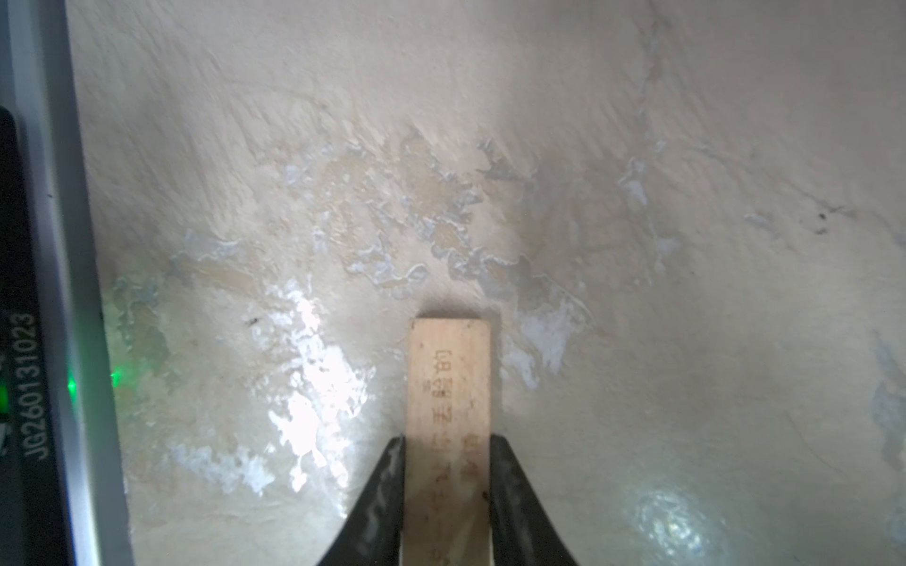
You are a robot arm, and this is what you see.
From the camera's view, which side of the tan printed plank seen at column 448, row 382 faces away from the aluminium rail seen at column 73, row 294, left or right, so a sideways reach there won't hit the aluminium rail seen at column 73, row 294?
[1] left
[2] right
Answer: 2
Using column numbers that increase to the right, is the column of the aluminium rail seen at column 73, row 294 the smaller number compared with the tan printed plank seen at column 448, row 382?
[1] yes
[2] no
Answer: 1
